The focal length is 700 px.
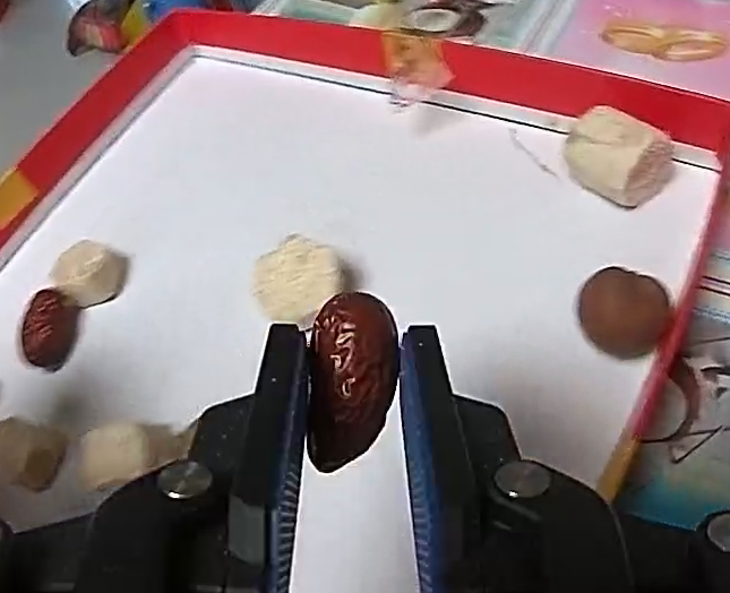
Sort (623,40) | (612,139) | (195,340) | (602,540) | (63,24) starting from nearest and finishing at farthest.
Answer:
(602,540) → (612,139) → (195,340) → (623,40) → (63,24)

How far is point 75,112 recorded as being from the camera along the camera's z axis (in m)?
0.291

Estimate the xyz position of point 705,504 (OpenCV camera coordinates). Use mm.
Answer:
(85, 56, 157)

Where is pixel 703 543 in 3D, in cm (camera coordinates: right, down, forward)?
(3.9, 3.1, 7.2)

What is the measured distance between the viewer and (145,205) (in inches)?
10.92

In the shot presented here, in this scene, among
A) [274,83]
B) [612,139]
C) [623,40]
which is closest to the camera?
[612,139]

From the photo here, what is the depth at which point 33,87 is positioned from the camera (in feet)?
7.125

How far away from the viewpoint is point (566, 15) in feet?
0.916

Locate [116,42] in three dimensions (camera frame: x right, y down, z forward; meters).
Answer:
(-0.812, -0.799, 2.044)

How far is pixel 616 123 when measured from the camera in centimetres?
19.9

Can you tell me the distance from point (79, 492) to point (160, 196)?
5.07 inches

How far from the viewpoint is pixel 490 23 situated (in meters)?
0.296

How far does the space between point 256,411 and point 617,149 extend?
0.146 m

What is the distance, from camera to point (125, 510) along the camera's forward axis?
0.255 feet

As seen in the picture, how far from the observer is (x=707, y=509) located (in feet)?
0.511

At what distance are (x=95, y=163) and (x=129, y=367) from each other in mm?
122

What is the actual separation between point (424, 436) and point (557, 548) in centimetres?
2.7

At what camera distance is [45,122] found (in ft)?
6.489

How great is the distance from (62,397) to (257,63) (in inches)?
6.85

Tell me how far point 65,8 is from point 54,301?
281.7 centimetres

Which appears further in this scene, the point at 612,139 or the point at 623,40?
the point at 623,40

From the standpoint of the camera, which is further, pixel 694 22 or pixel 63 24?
pixel 63 24

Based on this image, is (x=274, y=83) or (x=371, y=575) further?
(x=274, y=83)
